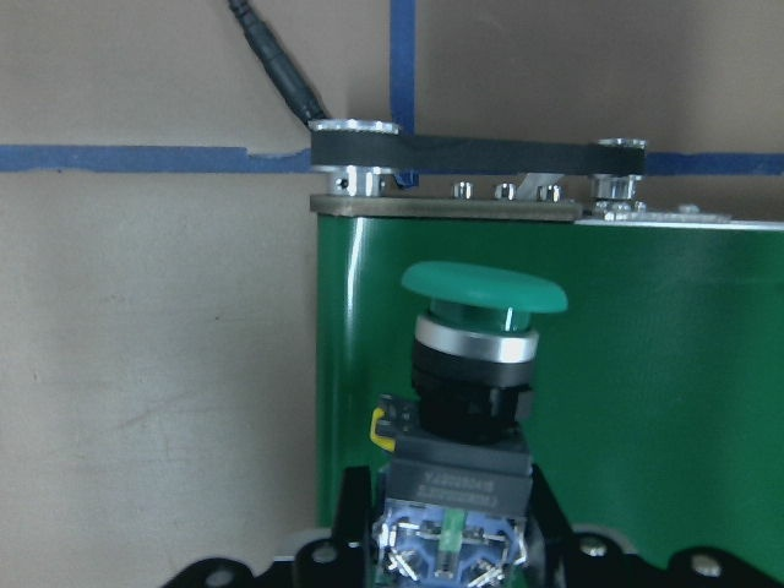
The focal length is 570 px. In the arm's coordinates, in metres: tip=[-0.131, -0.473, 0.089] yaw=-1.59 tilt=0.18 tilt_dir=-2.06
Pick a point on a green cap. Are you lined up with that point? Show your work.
Green cap: pixel (472, 297)
Where the gripper would land: (439, 499)
Gap right in the image ≈ 0.005 m
Gap up in the image ≈ 0.061 m
Image right, in the arm's axes = (cos(yaw), sin(yaw)) = (cos(-1.59), sin(-1.59)) = (-0.019, -1.000)
Image up, in the arm's axes = (-sin(yaw), cos(yaw)) = (1.000, -0.019)
Move = gap right × image right + gap up × image up = 0.005 × (-0.019, -1.000) + 0.061 × (1.000, -0.019) = (0.061, -0.006) m
Goal = tip + move = (-0.131, -0.473) + (0.061, -0.006) = (-0.070, -0.479) m
Length of the move = √(0.061² + (-0.006)²) = 0.061 m
Lined up (within 0.02 m)? 0.061 ≥ 0.02, so no
